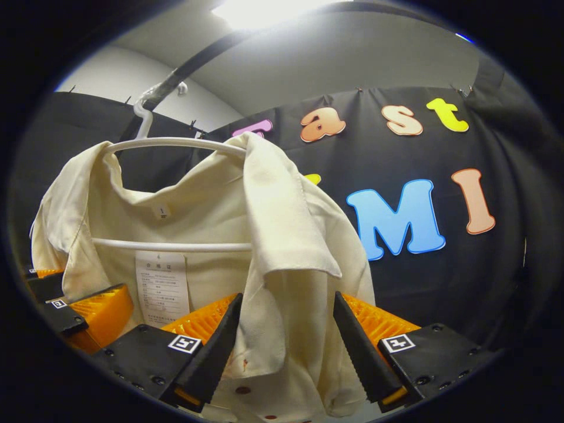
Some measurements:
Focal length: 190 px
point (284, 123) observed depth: 0.89 meters.
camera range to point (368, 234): 0.60 meters.
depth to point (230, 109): 2.09 meters.
